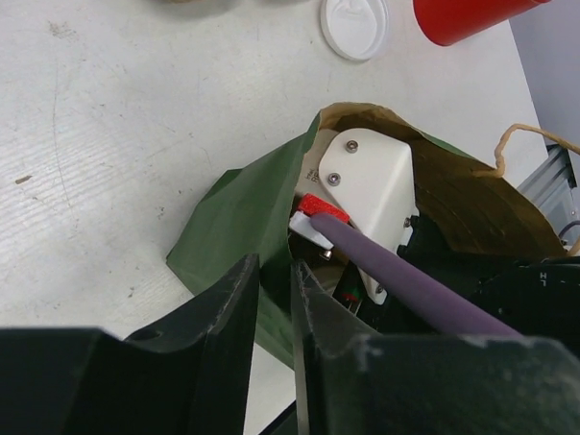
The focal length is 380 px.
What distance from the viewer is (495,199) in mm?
206

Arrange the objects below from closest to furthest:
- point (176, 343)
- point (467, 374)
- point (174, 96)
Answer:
1. point (467, 374)
2. point (176, 343)
3. point (174, 96)

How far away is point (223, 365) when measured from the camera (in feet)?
0.236

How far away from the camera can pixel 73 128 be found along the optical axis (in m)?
0.321

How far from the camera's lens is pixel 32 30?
12.01 inches

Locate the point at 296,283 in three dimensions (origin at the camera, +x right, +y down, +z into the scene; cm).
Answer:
(0.2, 2.0, 11.3)

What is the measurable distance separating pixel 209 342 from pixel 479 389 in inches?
1.97

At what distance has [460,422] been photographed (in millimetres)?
29

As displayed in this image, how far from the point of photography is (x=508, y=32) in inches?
24.37

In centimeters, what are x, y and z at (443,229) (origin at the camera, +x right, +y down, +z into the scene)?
(9.8, 0.8, 24.3)

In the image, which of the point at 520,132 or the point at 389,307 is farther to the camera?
the point at 520,132

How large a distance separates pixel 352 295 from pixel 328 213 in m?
0.054

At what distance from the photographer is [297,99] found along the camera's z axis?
428 millimetres

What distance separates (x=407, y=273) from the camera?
4.16 inches

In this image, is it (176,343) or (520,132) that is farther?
(520,132)

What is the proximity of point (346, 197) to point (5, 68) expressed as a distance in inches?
12.09

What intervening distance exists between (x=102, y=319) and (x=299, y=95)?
0.306m

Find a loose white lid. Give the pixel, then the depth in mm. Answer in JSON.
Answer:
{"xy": [356, 20], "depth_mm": 453}
